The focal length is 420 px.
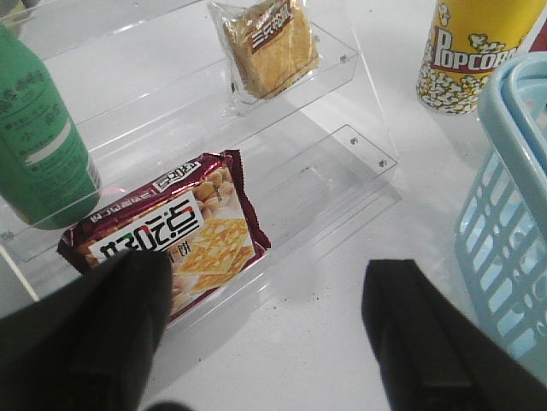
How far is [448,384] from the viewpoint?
0.070 metres

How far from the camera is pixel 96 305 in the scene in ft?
0.286

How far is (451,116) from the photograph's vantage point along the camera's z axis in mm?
536

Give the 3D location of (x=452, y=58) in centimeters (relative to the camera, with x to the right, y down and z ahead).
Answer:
(20.2, -14.4, 47.8)

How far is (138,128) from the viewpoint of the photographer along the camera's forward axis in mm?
513

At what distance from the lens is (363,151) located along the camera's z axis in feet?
1.633

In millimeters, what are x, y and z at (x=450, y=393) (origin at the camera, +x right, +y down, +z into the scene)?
(29, 34, 69)

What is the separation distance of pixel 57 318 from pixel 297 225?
0.363m

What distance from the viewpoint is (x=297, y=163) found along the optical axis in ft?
1.599

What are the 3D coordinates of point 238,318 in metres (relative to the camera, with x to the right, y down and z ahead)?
(-0.032, 0.118, 0.374)

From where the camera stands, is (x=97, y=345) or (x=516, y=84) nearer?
(x=97, y=345)

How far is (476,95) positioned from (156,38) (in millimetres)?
458

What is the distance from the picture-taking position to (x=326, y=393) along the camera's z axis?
0.338 metres

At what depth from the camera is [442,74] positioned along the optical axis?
0.501 meters

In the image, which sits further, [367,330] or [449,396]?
[367,330]

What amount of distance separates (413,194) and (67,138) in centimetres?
34.3

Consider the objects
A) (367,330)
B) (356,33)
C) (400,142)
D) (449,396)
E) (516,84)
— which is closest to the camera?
(449,396)

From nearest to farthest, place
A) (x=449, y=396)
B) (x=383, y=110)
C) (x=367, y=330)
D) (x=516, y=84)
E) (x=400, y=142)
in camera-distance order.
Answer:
(x=449, y=396) → (x=367, y=330) → (x=516, y=84) → (x=400, y=142) → (x=383, y=110)

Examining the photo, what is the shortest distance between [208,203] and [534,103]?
0.264 meters

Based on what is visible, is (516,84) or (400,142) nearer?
(516,84)

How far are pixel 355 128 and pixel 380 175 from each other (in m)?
0.079

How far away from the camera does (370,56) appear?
0.614 metres

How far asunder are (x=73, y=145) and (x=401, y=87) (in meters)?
0.434
